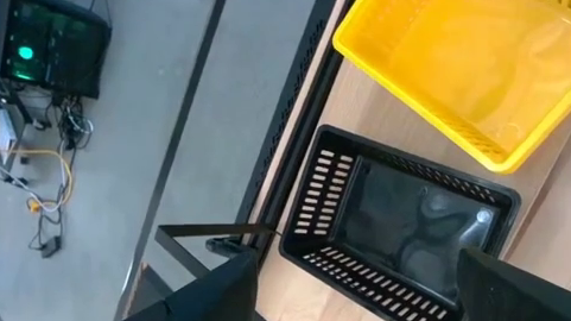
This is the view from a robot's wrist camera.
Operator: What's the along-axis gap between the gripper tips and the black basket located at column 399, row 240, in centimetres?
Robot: Roughly 19.6 centimetres ahead of the tips.
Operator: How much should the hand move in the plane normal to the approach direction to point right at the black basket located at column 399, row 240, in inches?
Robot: Go 2.2 inches right and 3.4 inches down.
